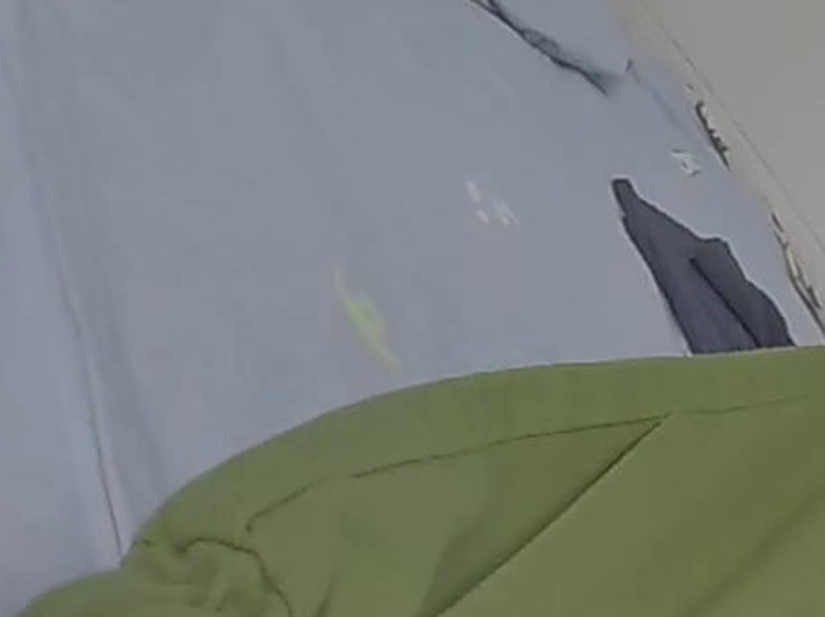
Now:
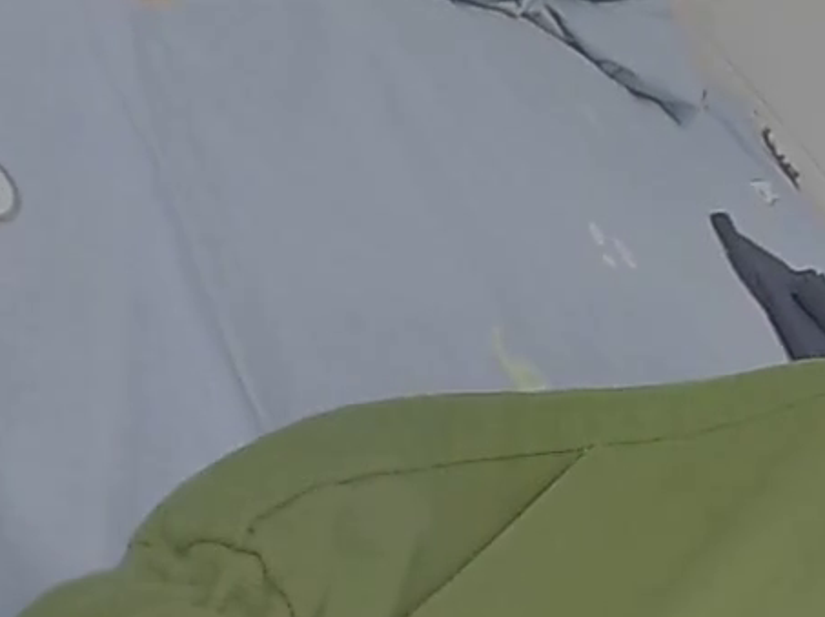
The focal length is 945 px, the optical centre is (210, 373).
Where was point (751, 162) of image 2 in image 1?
[676, 135]
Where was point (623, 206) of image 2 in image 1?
[514, 168]
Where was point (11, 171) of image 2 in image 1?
out of view
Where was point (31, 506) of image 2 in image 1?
out of view
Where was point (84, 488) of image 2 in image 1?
out of view
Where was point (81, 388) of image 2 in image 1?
out of view
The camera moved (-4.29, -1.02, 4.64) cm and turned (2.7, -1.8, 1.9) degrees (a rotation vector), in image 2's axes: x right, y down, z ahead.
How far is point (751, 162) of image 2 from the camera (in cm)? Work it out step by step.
Same point in image 1: (676, 135)
Lens distortion: too large to triangulate
Estimated depth ~ 94.7 cm
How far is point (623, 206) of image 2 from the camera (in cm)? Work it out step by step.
Same point in image 1: (514, 168)
Lens distortion: too large to triangulate
Estimated depth ~ 56.7 cm
